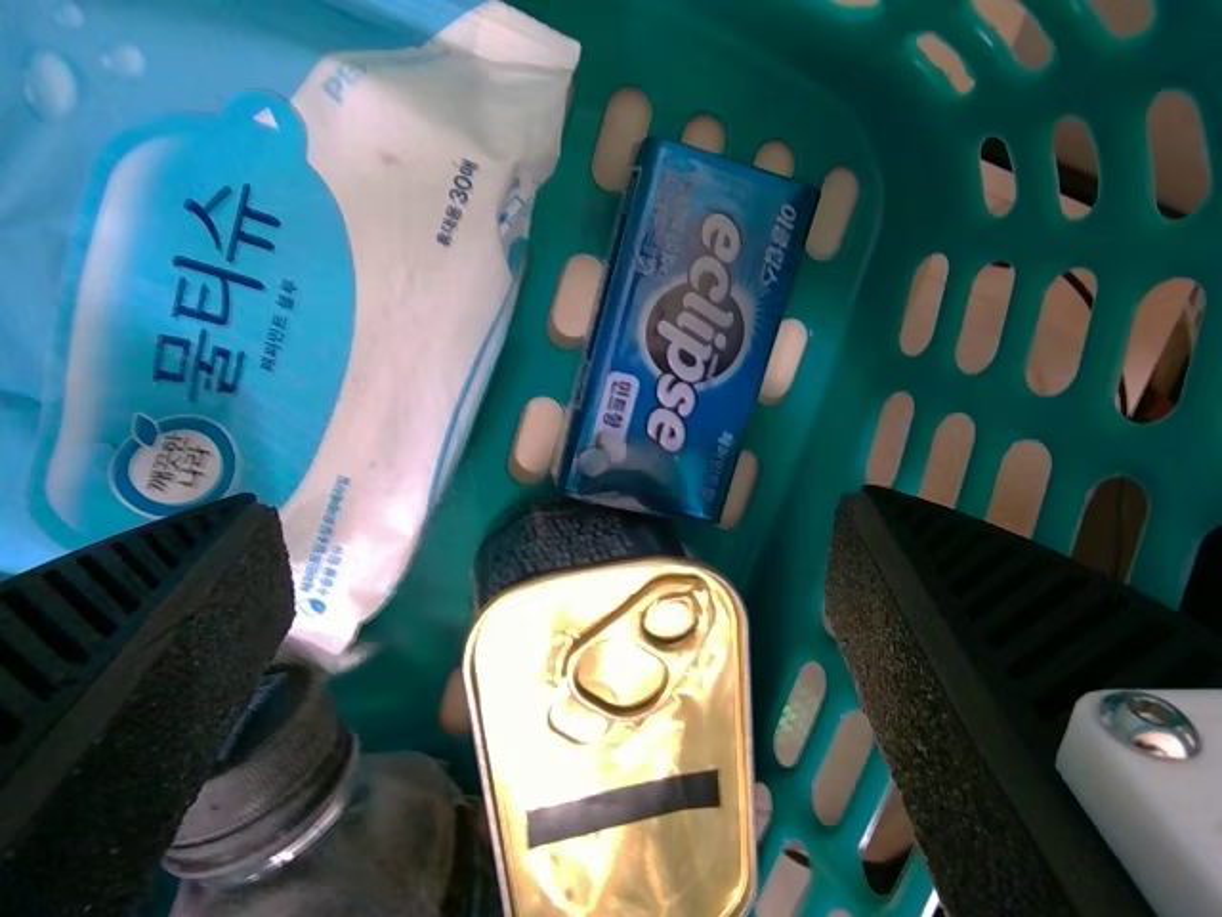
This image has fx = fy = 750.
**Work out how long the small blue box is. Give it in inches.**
3.0 inches.

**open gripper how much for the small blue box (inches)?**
1.5 inches.

